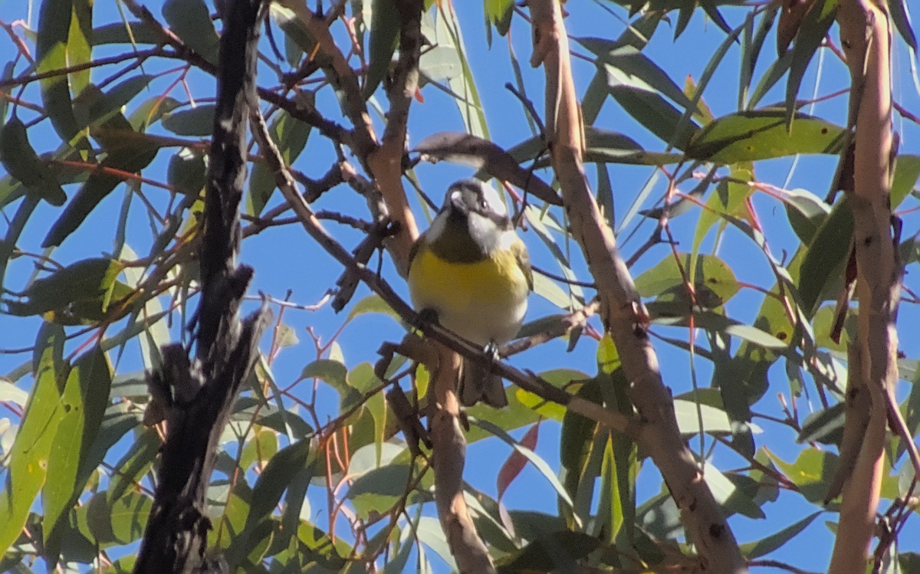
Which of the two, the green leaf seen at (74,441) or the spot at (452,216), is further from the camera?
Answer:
the spot at (452,216)
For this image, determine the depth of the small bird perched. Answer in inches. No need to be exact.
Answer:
31 inches
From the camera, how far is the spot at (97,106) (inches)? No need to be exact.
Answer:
26 inches
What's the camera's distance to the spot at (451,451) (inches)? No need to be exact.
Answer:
25 inches
